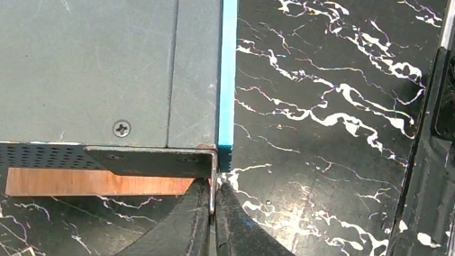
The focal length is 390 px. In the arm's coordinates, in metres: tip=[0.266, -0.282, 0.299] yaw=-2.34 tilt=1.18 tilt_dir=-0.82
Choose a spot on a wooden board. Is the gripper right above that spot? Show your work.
Wooden board: at (30, 181)
Going straight down, the gripper lands at: (211, 187)
Error right in the image ≈ -0.159 m
Error up in the image ≈ 0.051 m
Image right, in the arm's axes = (cos(yaw), sin(yaw)) = (cos(-2.34), sin(-2.34)) = (-0.696, -0.718)
Image up, in the arm's axes = (-sin(yaw), cos(yaw)) = (0.718, -0.696)
Move = error right · image right + error up · image up = -0.159 · (-0.696, -0.718) + 0.051 · (0.718, -0.696) = (0.147, 0.079) m
New position = tip + move = (0.266, -0.282) + (0.147, 0.079) = (0.413, -0.203) m
Distance to move = √(0.147² + 0.079²) = 0.167 m
Lined up (within 0.02 m)? 0.167 ≥ 0.02, so no
